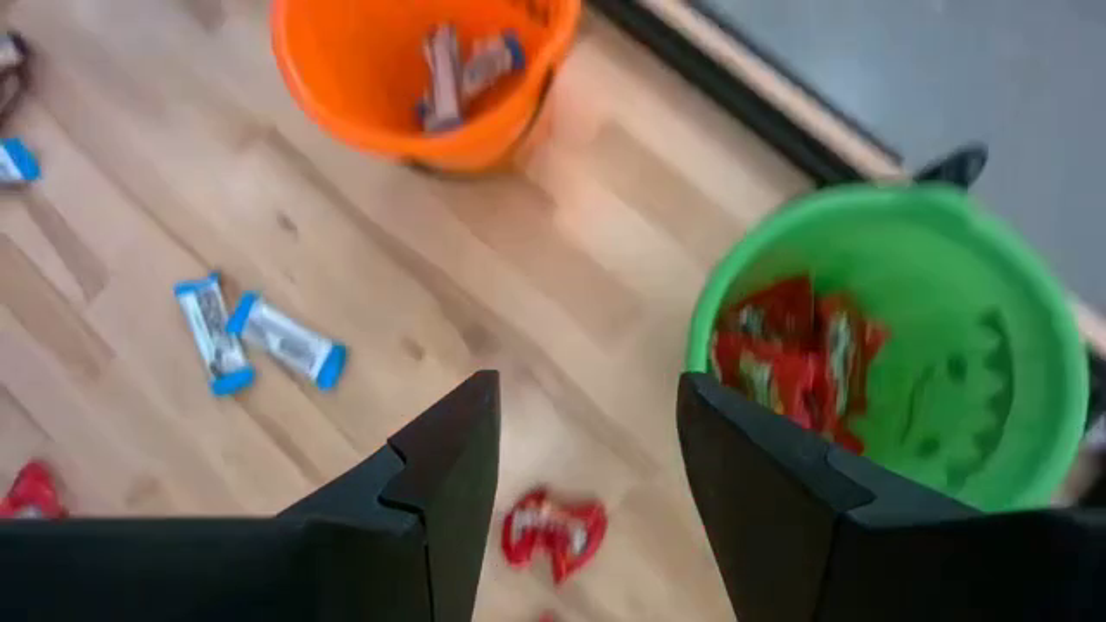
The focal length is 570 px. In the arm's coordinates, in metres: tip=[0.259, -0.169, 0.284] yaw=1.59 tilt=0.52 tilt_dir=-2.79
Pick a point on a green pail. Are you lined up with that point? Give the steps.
Green pail: at (968, 398)
Where the gripper would land: (639, 386)
Offset right in the picture ≈ 0.171 m
Offset up in the picture ≈ -0.004 m
Picture right, in the arm's axes = (cos(yaw), sin(yaw)) = (cos(1.59), sin(1.59)) = (-0.019, 1.000)
Picture up, in the arm's axes = (-sin(yaw), cos(yaw)) = (-1.000, -0.019)
Move = offset right * picture right + offset up * picture up = 0.171 * (-0.019, 1.000) + (-0.004) * (-1.000, -0.019) = (0.001, 0.171) m
Target = tip + move = (0.259, -0.169) + (0.001, 0.171) = (0.260, 0.002) m
Distance to move = sqrt(0.001^2 + 0.171^2) = 0.171 m
Lined up (within 0.02 m)? 0.171 >= 0.02, so no
